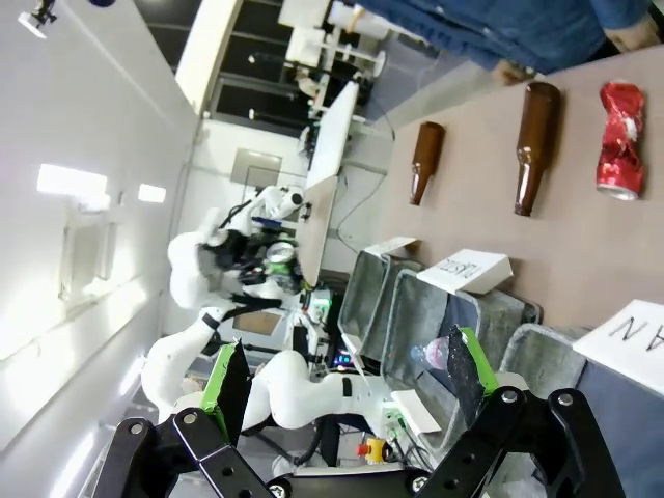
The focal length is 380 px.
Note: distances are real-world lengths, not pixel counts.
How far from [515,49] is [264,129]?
13.868 feet

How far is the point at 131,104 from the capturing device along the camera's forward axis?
2676 millimetres

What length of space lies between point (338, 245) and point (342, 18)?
304.1cm

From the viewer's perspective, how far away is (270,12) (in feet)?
13.243

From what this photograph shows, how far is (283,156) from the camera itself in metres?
4.456

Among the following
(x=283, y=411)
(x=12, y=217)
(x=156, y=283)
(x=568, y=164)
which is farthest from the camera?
(x=156, y=283)

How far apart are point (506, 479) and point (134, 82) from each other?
3429 mm

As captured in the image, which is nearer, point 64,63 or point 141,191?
point 64,63

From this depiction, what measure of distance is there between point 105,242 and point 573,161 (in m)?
3.167

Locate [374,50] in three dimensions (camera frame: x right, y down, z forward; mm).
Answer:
(454, -2522, 4146)

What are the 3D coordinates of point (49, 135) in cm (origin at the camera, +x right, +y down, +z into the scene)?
(-170.5, -71.6, 169.3)

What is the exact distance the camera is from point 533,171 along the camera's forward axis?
0.449 m

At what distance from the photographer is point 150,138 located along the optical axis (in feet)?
10.714

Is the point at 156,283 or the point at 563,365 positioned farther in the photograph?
the point at 156,283

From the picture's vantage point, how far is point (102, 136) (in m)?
2.349

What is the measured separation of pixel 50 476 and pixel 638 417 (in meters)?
3.015

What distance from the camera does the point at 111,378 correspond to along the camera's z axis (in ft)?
9.612

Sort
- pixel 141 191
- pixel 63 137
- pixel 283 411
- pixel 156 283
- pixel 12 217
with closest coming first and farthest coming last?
pixel 283 411 < pixel 12 217 < pixel 63 137 < pixel 141 191 < pixel 156 283

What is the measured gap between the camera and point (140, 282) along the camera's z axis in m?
3.537

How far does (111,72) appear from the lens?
87.28 inches

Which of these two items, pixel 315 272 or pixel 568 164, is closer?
pixel 568 164

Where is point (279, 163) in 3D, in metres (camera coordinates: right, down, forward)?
(-0.699, -1.130, 4.473)

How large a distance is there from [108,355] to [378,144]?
9.719 ft
